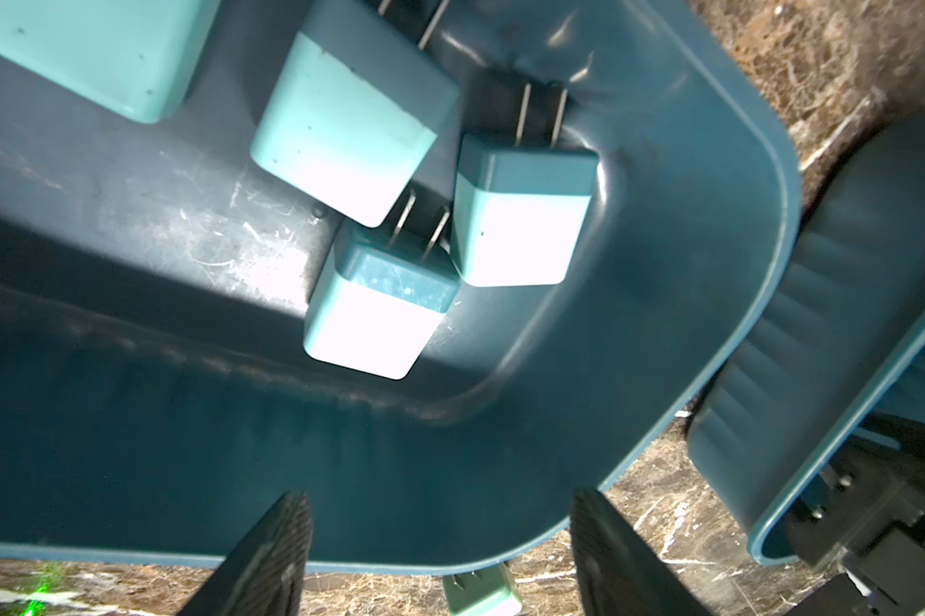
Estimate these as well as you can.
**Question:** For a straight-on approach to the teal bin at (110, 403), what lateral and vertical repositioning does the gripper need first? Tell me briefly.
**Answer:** 10.1 cm left and 0.1 cm up, then it's aligned.

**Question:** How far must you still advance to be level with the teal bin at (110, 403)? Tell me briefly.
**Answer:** 3.2 cm or so.

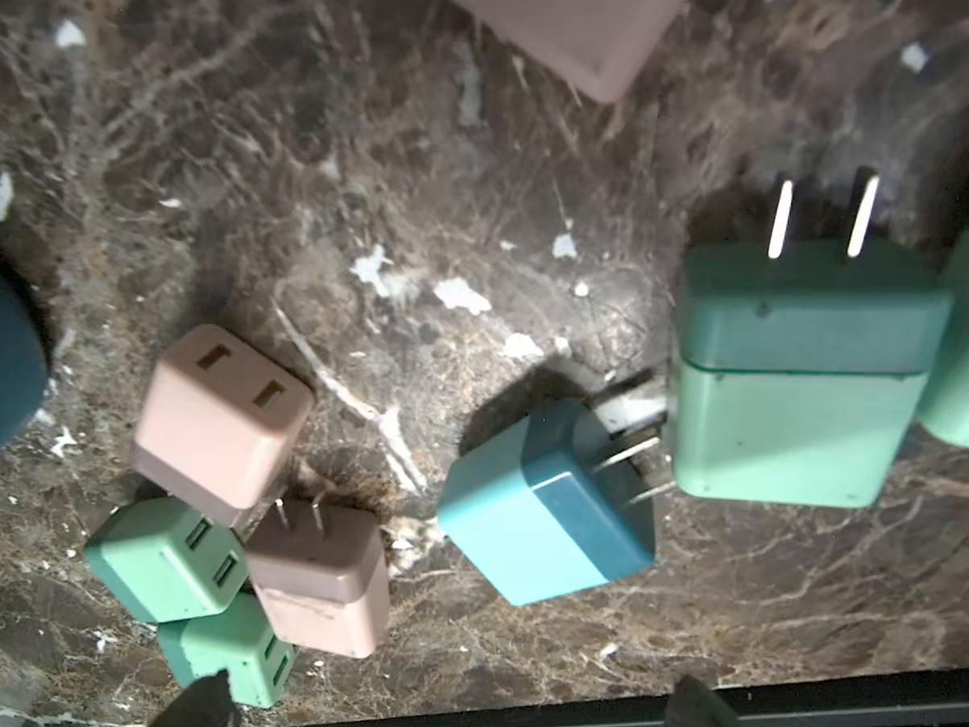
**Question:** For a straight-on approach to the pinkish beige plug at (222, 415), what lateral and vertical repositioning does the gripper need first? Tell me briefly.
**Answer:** 6.1 cm left and 1.3 cm up, then it's aligned.

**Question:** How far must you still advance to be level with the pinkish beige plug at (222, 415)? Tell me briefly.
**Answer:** 6.5 cm or so.

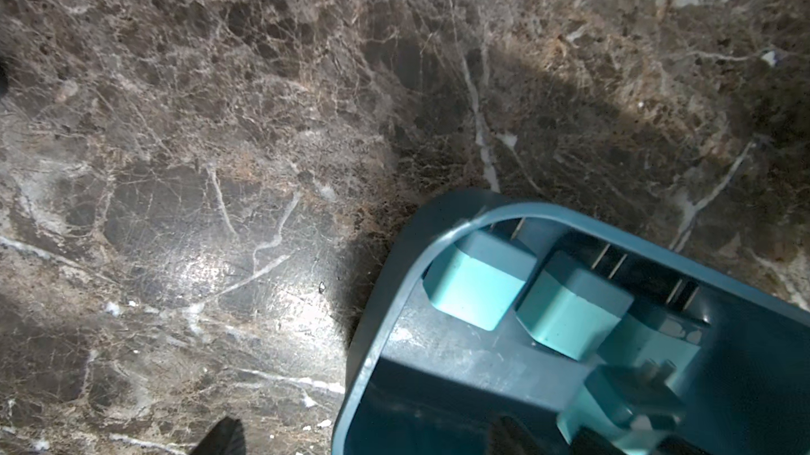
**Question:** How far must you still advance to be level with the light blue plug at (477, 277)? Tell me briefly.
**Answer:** 9.2 cm or so.

